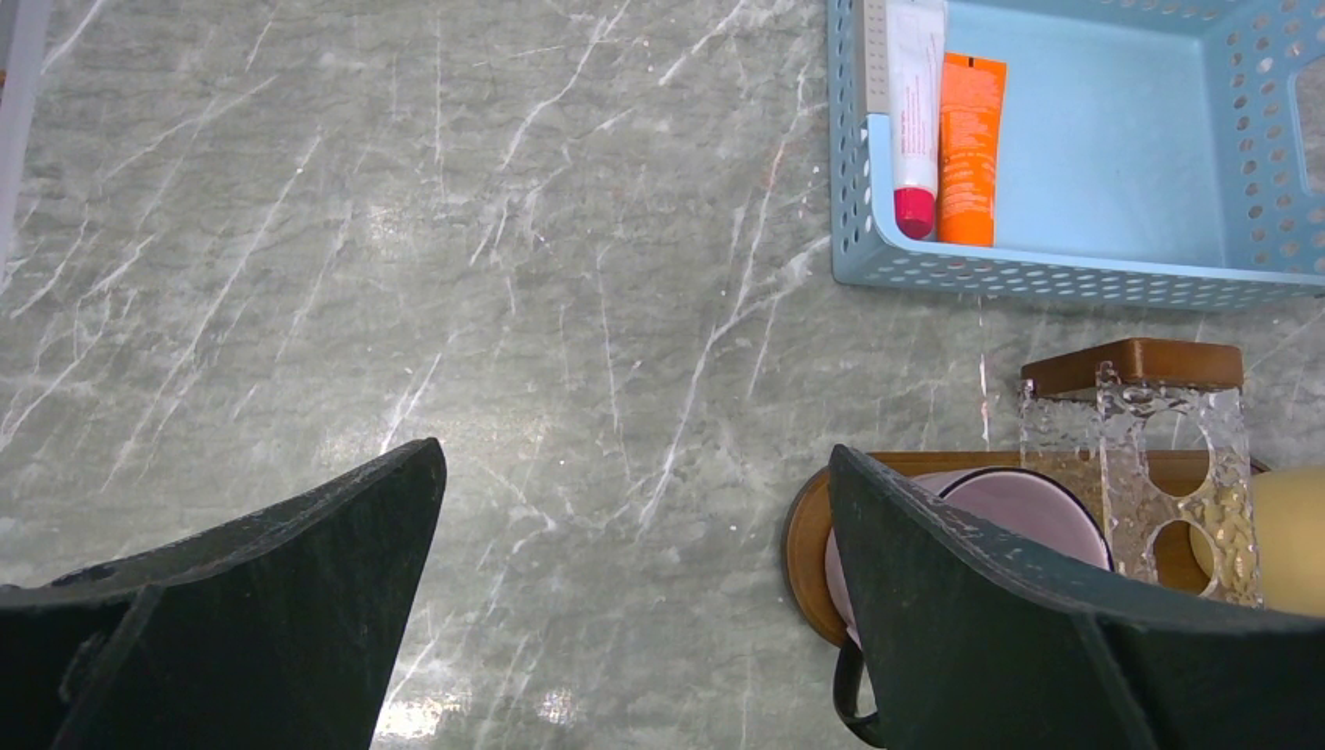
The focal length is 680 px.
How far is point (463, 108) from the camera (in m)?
0.363
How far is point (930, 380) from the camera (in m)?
0.383
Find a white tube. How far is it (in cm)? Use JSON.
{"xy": [908, 74], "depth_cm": 38.8}
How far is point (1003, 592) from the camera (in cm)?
7.4
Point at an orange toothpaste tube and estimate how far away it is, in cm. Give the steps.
Location: (972, 77)
Edges: (940, 148), (996, 151)
Apparent size = sqrt((996 - 940)^2 + (151 - 148)^2) = 56 px
Real size ≈ 3.0 cm
Depth = focal length * real size / apparent size = 680 * 3.0 / 56 = 36.4 cm
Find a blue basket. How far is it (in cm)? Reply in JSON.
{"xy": [1161, 211], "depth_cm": 42.5}
